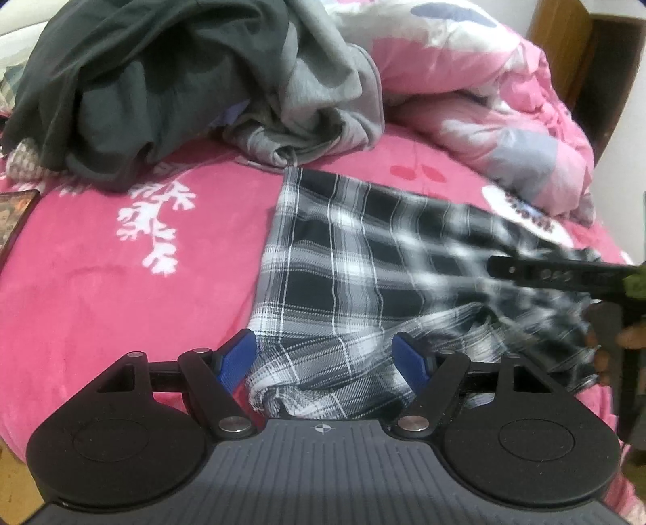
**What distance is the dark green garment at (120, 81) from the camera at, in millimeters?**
181 mm from the camera.

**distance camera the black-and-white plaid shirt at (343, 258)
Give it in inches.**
It's 8.6 in away.

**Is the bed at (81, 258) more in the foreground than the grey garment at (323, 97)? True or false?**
True

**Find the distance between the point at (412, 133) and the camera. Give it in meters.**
Maybe 0.559 m.

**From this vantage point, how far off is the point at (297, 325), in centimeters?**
That's 16.8 cm.

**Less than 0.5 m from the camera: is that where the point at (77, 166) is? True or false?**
True

